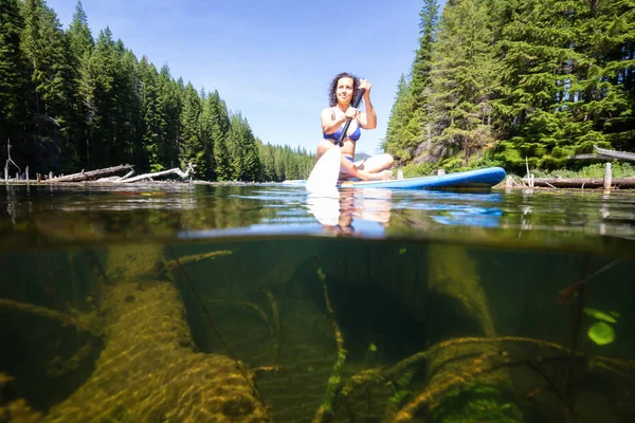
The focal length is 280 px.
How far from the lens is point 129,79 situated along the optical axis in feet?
142

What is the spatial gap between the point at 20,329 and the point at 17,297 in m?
0.59

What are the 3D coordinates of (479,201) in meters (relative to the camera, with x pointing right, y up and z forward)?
(2.74, 0.17, 4.79)

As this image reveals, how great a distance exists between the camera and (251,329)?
4.57 m

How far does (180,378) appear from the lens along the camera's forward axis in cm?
281

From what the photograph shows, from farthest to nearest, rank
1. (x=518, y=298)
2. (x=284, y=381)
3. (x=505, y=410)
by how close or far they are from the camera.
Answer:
1. (x=518, y=298)
2. (x=284, y=381)
3. (x=505, y=410)

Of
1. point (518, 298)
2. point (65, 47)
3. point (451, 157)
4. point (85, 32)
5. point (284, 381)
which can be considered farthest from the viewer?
point (85, 32)

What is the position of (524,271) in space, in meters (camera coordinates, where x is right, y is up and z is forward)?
(3.01, -0.87, 4.12)

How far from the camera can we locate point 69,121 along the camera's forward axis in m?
32.2

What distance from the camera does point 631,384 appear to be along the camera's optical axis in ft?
10.4

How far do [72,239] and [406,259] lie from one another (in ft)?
12.7

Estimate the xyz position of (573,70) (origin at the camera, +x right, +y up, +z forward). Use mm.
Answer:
(17109, 9458, 18969)

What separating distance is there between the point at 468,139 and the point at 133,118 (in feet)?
147

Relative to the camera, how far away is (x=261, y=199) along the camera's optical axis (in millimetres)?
5445

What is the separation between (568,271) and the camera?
3.52 m

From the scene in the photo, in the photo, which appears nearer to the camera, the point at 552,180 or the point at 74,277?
the point at 74,277

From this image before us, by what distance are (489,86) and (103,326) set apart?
28.7 meters

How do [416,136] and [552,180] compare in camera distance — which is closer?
[552,180]

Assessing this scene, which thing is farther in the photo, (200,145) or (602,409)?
(200,145)

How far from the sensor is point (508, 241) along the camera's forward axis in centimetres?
268

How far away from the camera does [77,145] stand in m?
35.3

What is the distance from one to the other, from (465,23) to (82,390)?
31.5 metres

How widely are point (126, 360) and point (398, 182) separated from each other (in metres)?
6.47
